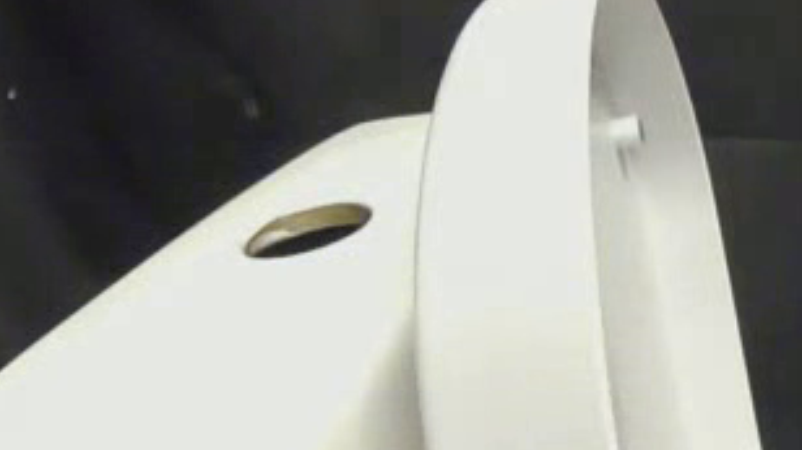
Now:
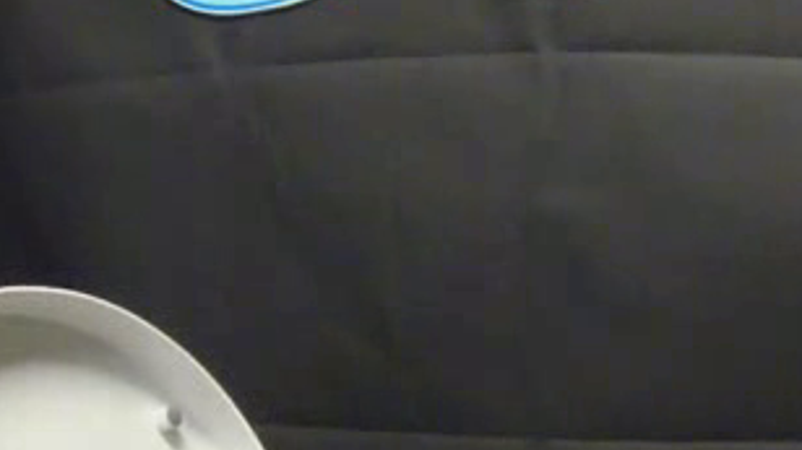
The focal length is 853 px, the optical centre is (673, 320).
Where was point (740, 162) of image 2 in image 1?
out of view
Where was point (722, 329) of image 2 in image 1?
out of view
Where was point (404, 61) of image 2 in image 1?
out of view
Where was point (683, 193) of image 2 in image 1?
out of view
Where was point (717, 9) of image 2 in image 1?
out of view
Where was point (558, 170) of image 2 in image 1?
out of view
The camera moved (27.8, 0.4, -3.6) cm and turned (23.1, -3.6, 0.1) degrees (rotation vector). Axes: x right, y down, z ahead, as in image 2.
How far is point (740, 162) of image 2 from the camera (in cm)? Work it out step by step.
Same point in image 1: out of view, so can't triangulate
Depth by eye ≈ 71.4 cm
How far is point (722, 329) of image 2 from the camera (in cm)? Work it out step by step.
Same point in image 1: out of view, so can't triangulate
Depth by eye ≈ 72.8 cm
